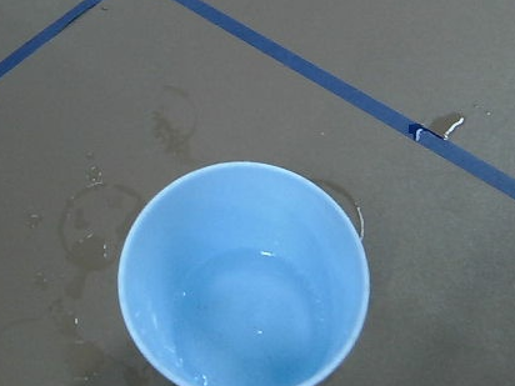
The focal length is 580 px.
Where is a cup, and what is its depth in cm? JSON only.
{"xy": [244, 281], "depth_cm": 24.9}
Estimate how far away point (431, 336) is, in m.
0.241
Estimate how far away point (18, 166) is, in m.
0.306
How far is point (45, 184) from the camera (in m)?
0.299
